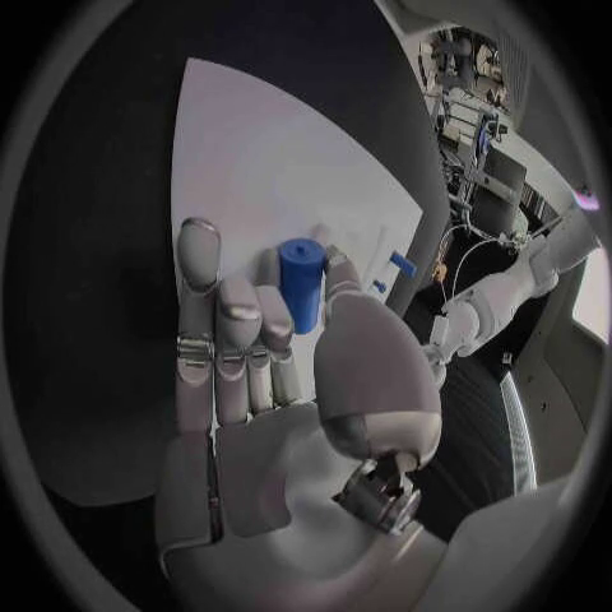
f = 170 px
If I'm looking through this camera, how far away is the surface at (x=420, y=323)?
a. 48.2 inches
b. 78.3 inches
b
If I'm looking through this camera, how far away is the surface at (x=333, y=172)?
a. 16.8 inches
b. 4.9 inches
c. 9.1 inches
b
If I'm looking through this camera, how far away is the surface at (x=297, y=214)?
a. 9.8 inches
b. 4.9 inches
b
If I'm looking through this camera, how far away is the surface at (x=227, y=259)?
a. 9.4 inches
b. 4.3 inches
b
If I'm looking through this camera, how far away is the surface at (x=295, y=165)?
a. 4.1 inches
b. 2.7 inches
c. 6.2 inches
a
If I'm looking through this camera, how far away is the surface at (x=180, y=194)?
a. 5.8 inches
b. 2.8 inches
b
